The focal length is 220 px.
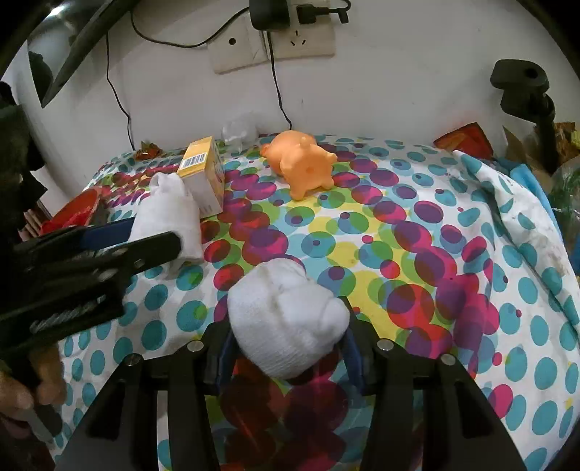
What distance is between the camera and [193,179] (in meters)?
0.159

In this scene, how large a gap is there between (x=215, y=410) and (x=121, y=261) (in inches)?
3.73

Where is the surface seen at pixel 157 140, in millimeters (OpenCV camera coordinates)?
(-240, -203, 317)

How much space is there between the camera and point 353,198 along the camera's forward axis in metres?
0.178

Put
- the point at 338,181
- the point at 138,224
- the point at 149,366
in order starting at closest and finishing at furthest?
1. the point at 149,366
2. the point at 138,224
3. the point at 338,181

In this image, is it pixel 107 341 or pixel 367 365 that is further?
pixel 107 341

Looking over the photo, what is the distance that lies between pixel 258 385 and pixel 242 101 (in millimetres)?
342

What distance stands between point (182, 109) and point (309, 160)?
26.8 cm

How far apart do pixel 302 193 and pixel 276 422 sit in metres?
0.164

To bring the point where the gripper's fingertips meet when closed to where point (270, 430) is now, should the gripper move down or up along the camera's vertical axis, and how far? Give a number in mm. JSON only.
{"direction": "down", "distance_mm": 54}

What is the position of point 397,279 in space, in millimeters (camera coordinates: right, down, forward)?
(67, 17, 128)

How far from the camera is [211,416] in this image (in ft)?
0.309

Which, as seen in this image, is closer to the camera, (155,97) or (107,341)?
(107,341)

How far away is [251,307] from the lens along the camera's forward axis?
0.093 metres

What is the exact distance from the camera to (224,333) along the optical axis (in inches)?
3.45

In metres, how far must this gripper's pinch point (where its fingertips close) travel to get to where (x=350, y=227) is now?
0.075

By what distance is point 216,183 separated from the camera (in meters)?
0.188

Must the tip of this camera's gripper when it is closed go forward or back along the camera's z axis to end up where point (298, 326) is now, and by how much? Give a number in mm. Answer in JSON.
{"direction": "back", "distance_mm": 42}

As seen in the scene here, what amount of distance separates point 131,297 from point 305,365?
152mm

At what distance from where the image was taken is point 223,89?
9.96 inches

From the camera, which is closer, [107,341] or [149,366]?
[149,366]

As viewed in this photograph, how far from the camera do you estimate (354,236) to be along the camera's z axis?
154 millimetres

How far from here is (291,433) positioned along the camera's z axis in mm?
86

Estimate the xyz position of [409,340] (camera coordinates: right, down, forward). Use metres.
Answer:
(0.065, 0.048, 0.104)

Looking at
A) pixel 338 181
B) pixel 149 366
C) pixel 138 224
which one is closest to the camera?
pixel 149 366

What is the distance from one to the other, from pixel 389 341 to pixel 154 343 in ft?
0.468

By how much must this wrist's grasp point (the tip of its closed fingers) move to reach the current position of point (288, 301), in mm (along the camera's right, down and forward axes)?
(-2, -16, -38)
